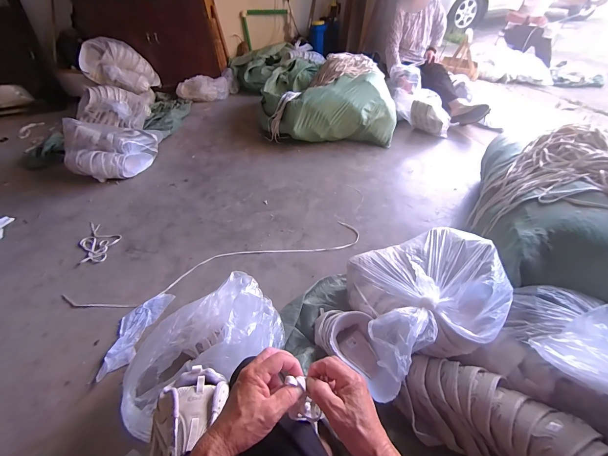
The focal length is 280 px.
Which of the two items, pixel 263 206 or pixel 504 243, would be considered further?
pixel 263 206

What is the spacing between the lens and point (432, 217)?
4.292ft

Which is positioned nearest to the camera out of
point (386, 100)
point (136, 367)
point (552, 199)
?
point (136, 367)

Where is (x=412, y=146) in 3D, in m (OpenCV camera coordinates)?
(0.720, -0.541, 1.837)

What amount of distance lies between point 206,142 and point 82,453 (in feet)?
5.567

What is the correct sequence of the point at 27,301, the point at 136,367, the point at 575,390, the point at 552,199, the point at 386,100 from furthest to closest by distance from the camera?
the point at 386,100 → the point at 27,301 → the point at 552,199 → the point at 136,367 → the point at 575,390

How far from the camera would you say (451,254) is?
2.625 feet

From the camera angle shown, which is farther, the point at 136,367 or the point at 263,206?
the point at 263,206

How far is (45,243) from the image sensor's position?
4.171 feet

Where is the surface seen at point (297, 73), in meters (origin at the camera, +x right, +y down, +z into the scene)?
(-0.044, -1.087, 1.946)

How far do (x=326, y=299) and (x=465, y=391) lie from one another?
1.580 feet

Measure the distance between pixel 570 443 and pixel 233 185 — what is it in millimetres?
1526

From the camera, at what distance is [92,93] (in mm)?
1996

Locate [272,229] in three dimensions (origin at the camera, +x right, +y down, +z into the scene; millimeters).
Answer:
(-145, 7, 1289)

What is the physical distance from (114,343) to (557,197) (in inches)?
58.03

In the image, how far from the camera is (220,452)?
28.3 cm

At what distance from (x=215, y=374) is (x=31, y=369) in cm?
82.0

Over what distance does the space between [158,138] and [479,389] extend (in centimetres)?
205.3

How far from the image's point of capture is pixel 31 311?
41.02 inches

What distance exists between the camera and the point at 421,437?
0.672m

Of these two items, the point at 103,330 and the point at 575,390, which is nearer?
the point at 575,390

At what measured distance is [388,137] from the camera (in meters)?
1.738

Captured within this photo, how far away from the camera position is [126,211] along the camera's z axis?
4.770 feet
